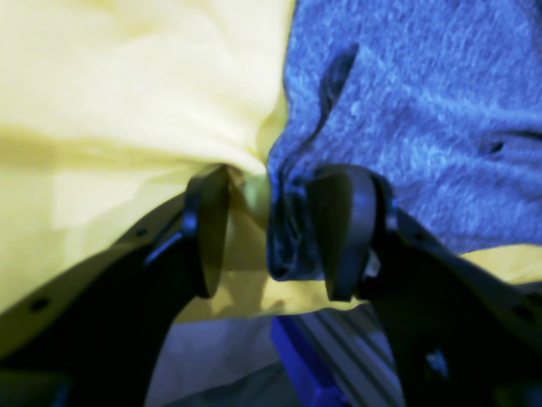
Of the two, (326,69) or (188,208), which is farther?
(326,69)

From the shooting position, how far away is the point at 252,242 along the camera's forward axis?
5.77 inches

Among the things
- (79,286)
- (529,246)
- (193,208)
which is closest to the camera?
(79,286)

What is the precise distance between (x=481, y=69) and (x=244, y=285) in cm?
17.0

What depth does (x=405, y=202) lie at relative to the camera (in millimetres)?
152

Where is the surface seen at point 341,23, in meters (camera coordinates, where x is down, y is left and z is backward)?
(-0.076, -0.030, -0.129)

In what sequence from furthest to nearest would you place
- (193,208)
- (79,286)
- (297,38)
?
(297,38), (193,208), (79,286)

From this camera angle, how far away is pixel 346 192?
0.085 meters

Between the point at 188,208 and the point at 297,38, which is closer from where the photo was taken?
the point at 188,208

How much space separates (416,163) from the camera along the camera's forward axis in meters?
0.148

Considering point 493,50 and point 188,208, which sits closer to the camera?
point 188,208

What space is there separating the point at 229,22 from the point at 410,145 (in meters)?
0.098

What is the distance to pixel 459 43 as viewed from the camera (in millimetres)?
150

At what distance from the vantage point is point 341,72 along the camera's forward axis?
0.440ft

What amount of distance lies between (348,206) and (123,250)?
5.8cm

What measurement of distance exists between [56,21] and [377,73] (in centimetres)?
11.9

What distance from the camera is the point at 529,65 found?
172mm

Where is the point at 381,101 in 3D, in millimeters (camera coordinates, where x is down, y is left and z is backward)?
(-45, -49, -134)

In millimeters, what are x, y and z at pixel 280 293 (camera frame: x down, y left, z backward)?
(47, -5, -160)

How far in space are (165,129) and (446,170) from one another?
0.135 meters

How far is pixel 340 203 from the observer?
8.8cm

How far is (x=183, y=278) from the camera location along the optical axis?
0.299 feet

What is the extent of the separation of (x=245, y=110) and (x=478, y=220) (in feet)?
0.467
